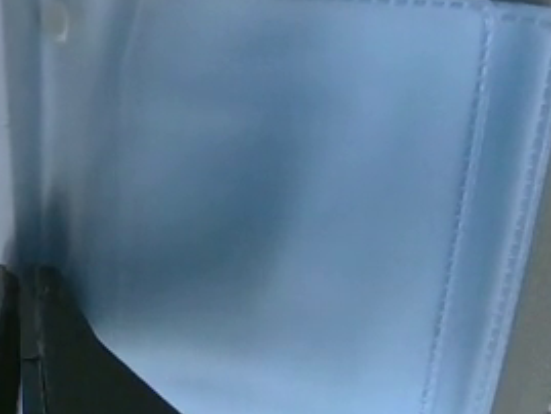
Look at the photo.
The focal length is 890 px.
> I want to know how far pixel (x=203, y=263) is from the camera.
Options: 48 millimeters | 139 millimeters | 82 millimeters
139 millimeters
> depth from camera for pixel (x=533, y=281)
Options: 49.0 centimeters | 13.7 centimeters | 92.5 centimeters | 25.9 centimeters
13.7 centimeters
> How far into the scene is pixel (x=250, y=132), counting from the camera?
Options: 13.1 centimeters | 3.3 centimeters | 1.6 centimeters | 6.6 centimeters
13.1 centimeters
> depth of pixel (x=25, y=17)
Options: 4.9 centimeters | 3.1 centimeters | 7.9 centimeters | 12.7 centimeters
12.7 centimeters
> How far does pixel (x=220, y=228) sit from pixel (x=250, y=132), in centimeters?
1.6 centimeters.
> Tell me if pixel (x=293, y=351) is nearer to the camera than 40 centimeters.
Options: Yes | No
Yes
